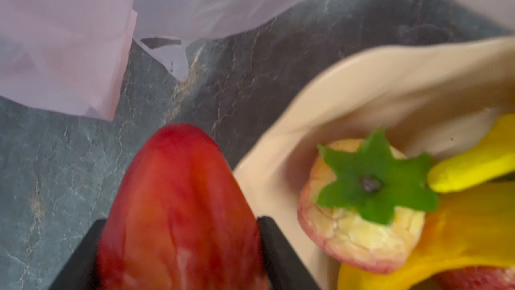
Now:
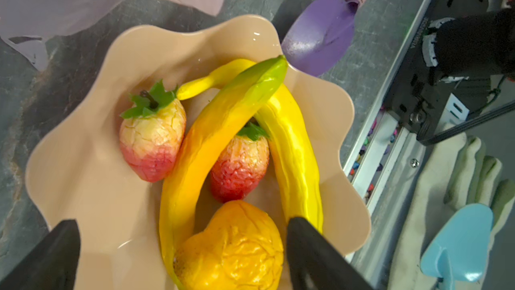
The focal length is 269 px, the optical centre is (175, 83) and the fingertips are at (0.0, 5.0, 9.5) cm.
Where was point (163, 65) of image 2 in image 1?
[384, 94]
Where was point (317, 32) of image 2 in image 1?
out of view
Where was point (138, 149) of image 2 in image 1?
[337, 249]
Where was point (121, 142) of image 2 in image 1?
[306, 222]
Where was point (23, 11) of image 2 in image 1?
[158, 1]
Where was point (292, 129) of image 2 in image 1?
out of view
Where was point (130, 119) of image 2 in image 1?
[329, 205]
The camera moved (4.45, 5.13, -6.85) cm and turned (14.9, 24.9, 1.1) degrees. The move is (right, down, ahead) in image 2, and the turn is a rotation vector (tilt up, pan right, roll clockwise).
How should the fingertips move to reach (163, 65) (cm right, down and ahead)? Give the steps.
Match in image 1: (384, 94)
Lens distortion: small
With the camera's turn undone = (384, 94) rotated by (-14.9, -24.9, -1.1) degrees = (242, 156)
Parallax in y = 156 - 65 = 91 px
Pixels from centre = 156 - 83 = 73 px
Depth = (focal length * move down - pixels from centre * move ahead) / parallax = (269 * 5.13 - 73 * (-6.85)) / 91 = (1379.97 - (-500.05)) / 91 = 1880.02 / 91 = 20.7 cm
Right of the camera: about -0.9 cm
Down from the camera: about -1.2 cm
From the fingertips = (right, down, depth) - fingertips = (-0.9, -1.2, 20.7) - (0.0, 5.0, 9.5) = (-0.9, -6.2, 11.2) cm
If I closed now, would that point be between the fingertips? no
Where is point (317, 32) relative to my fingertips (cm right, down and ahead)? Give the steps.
Match in image 1: out of view, so can't triangulate
Depth by eye: about 26.1 cm
Right of the camera: about 13.8 cm
Down from the camera: about -4.6 cm
From the fingertips = (right, down, depth) - fingertips = (13.8, -4.6, 26.1) - (0.0, 5.0, 9.5) = (13.8, -9.6, 16.6) cm
If I closed now, would that point be between the fingertips? no
